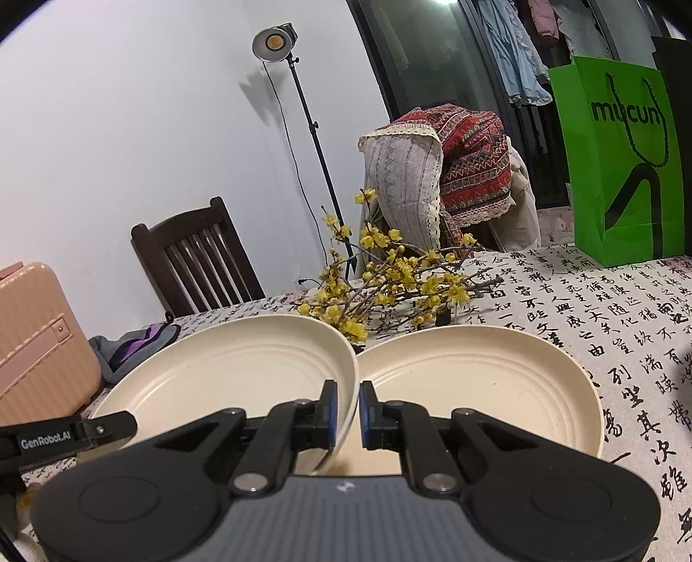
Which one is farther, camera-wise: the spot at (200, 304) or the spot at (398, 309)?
The spot at (200, 304)
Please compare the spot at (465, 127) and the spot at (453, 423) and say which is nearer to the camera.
The spot at (453, 423)
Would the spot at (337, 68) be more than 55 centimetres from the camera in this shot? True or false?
True
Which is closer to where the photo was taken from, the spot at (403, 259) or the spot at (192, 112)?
The spot at (403, 259)
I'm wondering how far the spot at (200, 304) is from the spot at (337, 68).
About 144.1 centimetres
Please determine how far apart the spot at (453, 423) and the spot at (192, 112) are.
About 133.5 centimetres
